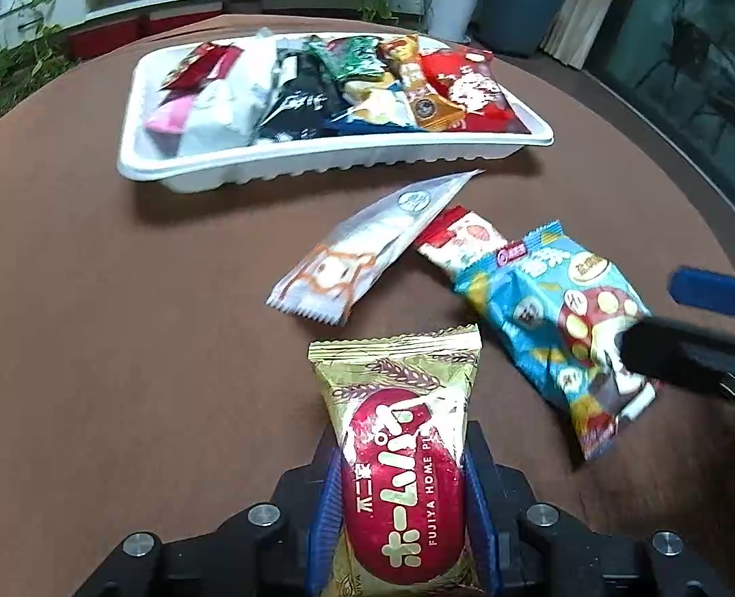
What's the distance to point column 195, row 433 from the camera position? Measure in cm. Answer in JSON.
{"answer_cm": 15.0}

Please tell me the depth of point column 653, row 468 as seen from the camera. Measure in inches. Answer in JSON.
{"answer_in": 6.0}

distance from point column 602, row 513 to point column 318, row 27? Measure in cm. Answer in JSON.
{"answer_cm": 55.0}

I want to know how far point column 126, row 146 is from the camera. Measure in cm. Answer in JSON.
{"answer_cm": 19.1}

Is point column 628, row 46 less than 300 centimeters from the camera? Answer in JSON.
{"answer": true}

